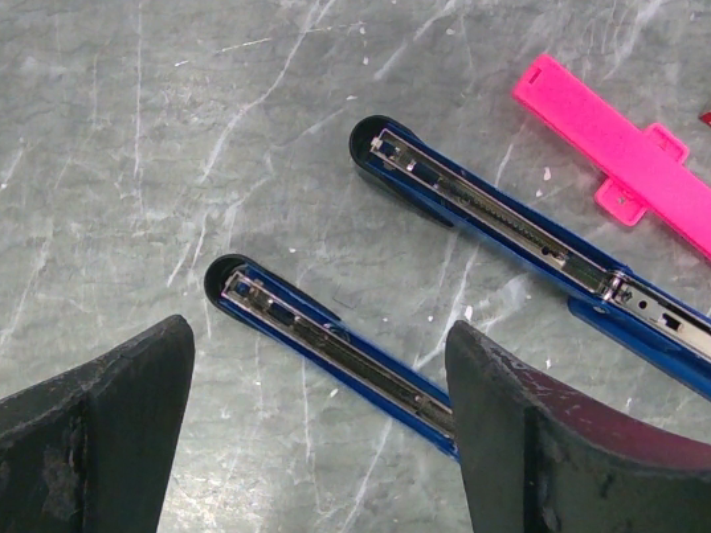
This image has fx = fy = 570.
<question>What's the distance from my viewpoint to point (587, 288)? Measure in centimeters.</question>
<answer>In camera coordinates, point (587, 288) has a depth of 27.4 centimeters.</answer>
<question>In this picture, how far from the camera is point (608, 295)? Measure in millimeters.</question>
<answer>The camera is separated from point (608, 295) by 273 millimeters.</answer>
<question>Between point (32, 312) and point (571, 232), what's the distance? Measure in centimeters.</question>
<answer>The distance from point (32, 312) to point (571, 232) is 28.0 centimeters.</answer>
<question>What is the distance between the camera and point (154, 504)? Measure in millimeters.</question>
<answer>Point (154, 504) sits 120 millimeters from the camera.</answer>
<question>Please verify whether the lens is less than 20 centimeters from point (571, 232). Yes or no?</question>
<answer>No.</answer>
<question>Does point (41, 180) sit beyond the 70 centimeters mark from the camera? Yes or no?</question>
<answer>No.</answer>
